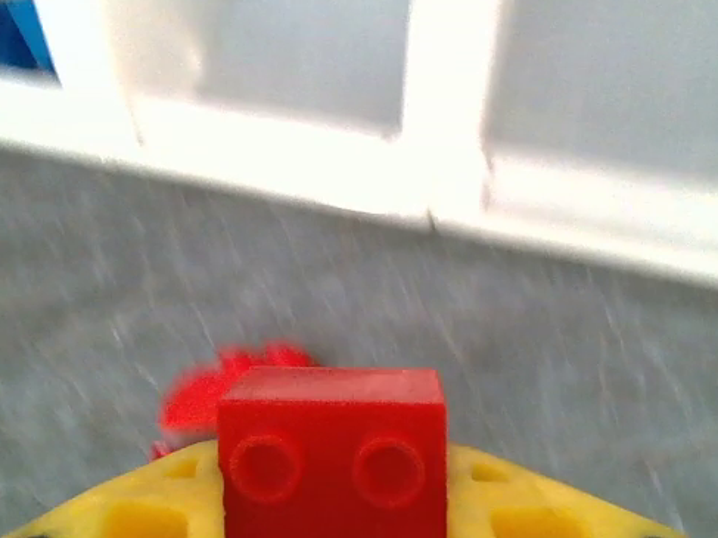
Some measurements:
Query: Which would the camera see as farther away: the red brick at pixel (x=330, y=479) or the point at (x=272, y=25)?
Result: point at (x=272, y=25)
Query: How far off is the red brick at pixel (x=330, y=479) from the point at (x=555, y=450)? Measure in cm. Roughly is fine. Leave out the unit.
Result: 14
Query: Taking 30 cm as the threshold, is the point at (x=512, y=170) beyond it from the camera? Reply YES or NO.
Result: NO
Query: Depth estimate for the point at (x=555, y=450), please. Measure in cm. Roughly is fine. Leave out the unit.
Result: 19
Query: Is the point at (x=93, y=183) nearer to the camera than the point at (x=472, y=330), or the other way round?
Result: point at (x=472, y=330)
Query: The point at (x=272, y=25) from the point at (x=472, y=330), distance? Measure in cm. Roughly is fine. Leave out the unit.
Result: 15
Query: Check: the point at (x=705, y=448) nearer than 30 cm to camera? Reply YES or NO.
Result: YES
